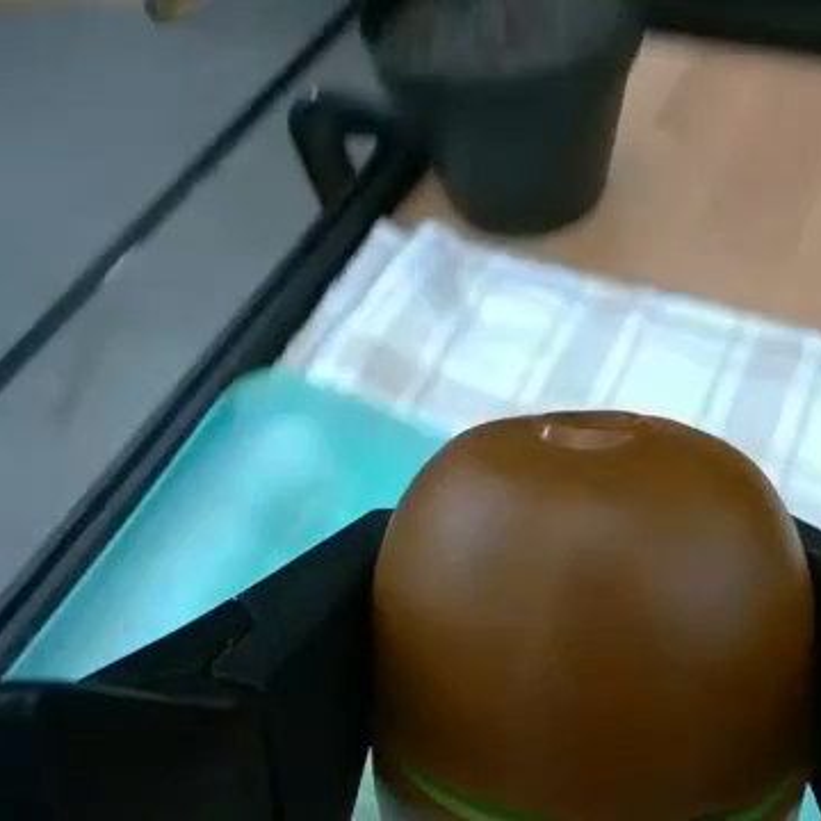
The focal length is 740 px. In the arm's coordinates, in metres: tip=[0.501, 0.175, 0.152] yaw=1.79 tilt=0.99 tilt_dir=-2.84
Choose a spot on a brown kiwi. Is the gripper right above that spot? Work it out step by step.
Brown kiwi: pixel (591, 614)
Going straight down, the gripper lands at: (581, 547)
Gap right in the image ≈ 0.002 m
Gap up in the image ≈ -0.024 m
Image right, in the arm's axes = (cos(yaw), sin(yaw)) = (cos(1.79), sin(1.79)) = (-0.217, 0.976)
Image up, in the arm's axes = (-sin(yaw), cos(yaw)) = (-0.976, -0.217)
Move = gap right · image right + gap up · image up = 0.002 · (-0.217, 0.976) + (-0.024) · (-0.976, -0.217) = (0.023, 0.007) m
Goal = tip + move = (0.501, 0.175) + (0.023, 0.007) = (0.524, 0.182) m
Length of the move = √(0.023² + 0.007²) = 0.024 m
Lined up (within 0.02 m)? 0.024 ≥ 0.02, so no
